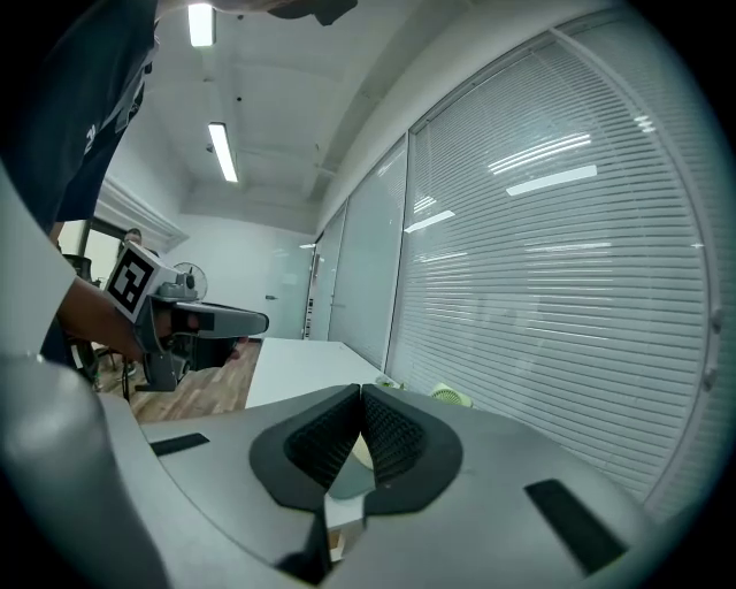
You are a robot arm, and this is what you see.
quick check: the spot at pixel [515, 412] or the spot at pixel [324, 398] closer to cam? the spot at pixel [324, 398]
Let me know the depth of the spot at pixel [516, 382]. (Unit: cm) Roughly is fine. 30 cm
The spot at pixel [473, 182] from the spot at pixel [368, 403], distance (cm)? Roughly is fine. 60 cm
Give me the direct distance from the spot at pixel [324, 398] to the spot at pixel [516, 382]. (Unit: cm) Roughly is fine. 43 cm
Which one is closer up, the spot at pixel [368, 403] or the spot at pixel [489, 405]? the spot at pixel [368, 403]
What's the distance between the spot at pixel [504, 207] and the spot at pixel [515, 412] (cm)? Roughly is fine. 49 cm
